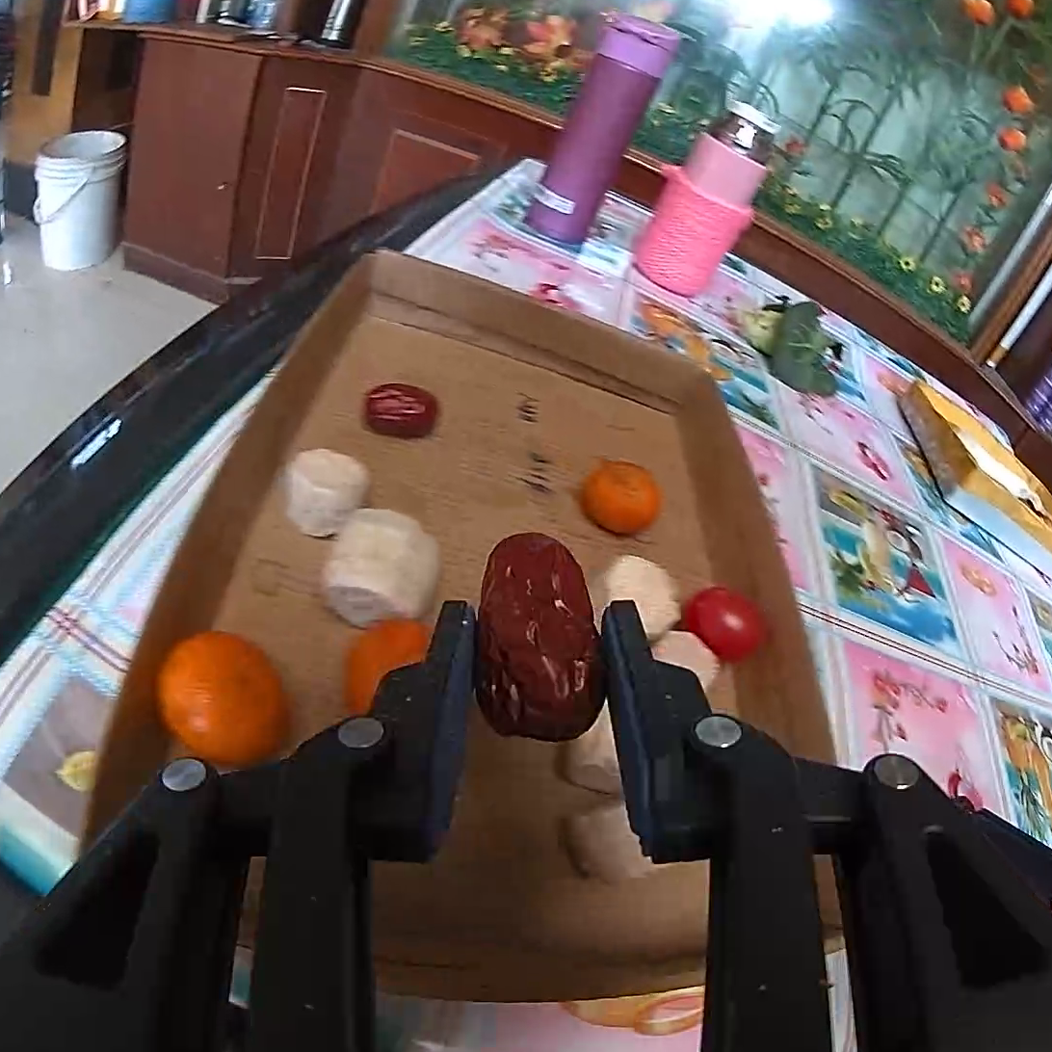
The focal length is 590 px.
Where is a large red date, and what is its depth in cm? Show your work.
Location: (539, 650)
Edge pixels: (477, 636), (600, 639)
Span in pixels = √((600 - 477)² + (639 - 636)²) = 123 px
Actual span ≈ 2.3 cm
Depth = focal length × actual span / span in pixels = 590 × 2.3 / 123 = 11.0 cm
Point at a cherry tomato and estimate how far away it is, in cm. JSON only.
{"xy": [723, 624], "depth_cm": 20.7}
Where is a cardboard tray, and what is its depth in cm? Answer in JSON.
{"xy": [437, 297], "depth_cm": 30.5}
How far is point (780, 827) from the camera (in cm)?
5.7
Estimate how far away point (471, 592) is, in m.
0.204
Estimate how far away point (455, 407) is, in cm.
27.5
